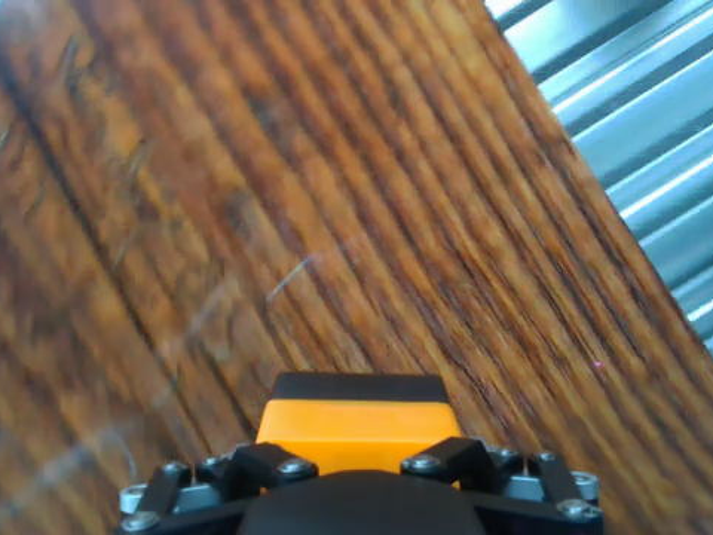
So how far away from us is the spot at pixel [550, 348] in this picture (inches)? I'd say 14.5 inches.
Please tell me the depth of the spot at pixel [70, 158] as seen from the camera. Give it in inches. Close to 14.2 inches.
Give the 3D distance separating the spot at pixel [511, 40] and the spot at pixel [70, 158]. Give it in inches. Roughly 9.6 inches in a straight line.
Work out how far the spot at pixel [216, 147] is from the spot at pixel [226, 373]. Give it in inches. Somewhere around 4.8 inches.
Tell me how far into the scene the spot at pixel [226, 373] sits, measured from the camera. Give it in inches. I'd estimate 14.4 inches.
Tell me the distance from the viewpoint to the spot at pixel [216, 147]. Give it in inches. 14.2 inches from the camera.
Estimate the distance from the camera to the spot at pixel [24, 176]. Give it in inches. The depth is 14.2 inches.
